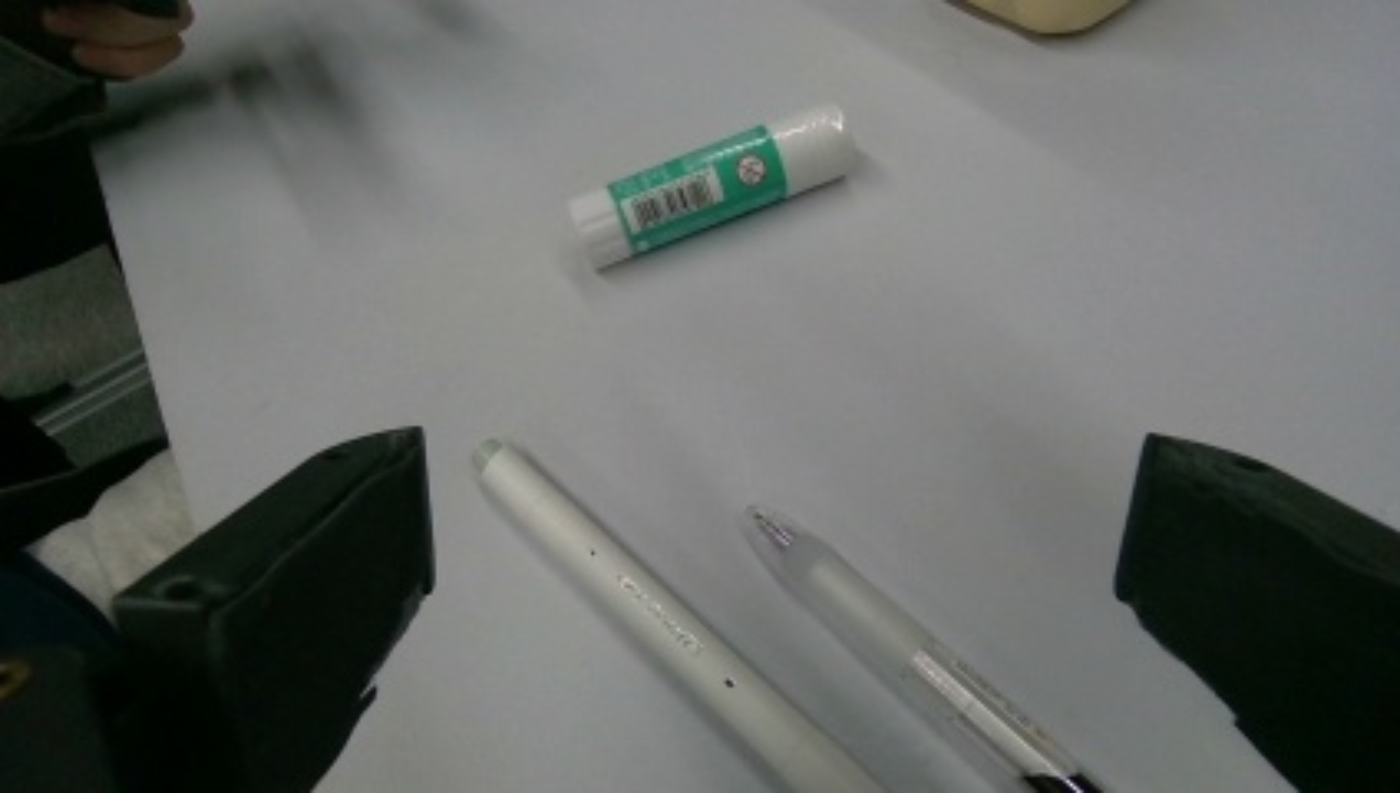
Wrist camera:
How far is the white pen at (919, 669) from where the picture was taken? Answer in a sentence. In this image, the depth of the white pen at (919, 669) is roughly 0.164 m.
Guess the length of the white-capped tube at (761, 166). Answer in a sentence. Taking its longest dimension, the white-capped tube at (761, 166) measures about 0.094 m.
Width of the white-capped tube at (761, 166) please. Answer in a sentence. The width of the white-capped tube at (761, 166) is 0.024 m.
